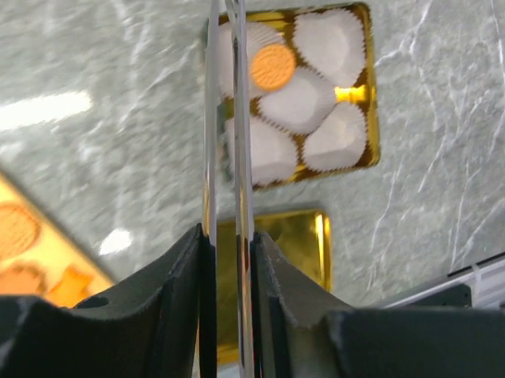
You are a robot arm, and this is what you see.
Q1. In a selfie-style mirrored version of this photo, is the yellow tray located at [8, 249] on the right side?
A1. yes

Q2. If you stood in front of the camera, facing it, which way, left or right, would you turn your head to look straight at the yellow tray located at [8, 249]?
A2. right

